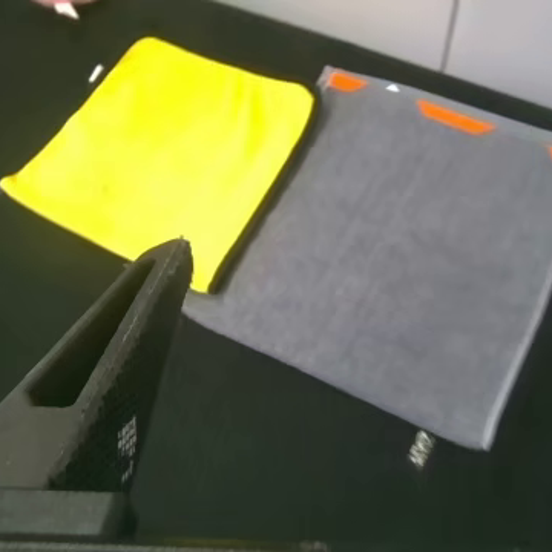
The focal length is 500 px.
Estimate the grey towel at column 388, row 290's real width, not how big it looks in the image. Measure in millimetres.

293 mm

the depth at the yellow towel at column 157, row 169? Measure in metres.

0.571 m

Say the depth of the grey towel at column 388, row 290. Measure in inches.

19.4 in

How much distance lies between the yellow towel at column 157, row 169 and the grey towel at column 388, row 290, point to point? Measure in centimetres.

30.2 cm

